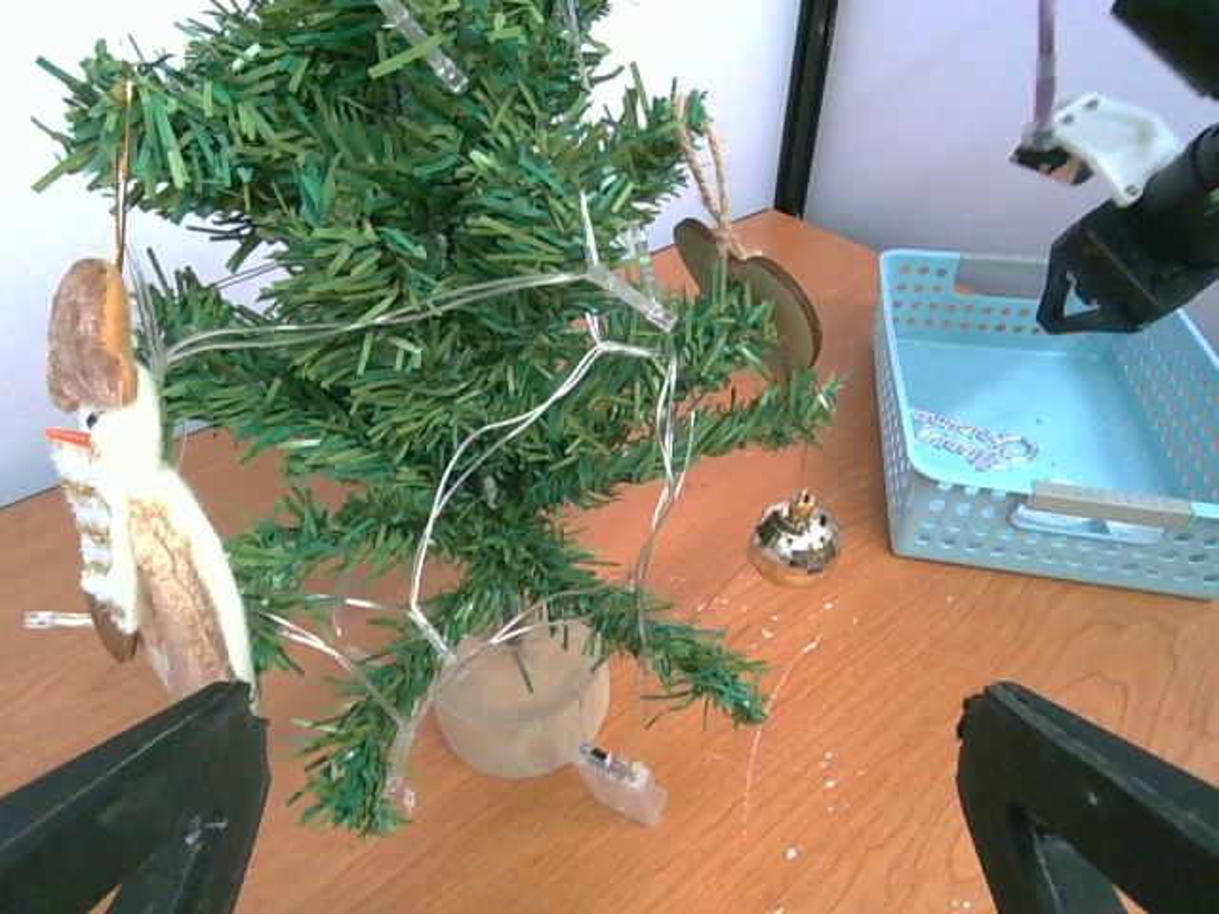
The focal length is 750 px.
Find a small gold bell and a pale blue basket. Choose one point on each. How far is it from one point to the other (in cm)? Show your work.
Small gold bell: pixel (797, 541), depth ~ 30.5 cm
Pale blue basket: pixel (1111, 505), depth ~ 39.7 cm
Offset in the image plane ~ 19.5 cm
Depth offset = 39.7 - 30.5 = 9.2 cm
Total distance = sqrt(offset in the image plane**2 + depth offset**2) = sqrt(19.5**2 + 9.2**2) = 21.6 cm
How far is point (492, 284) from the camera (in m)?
0.191
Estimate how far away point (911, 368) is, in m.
0.638
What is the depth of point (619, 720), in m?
0.399
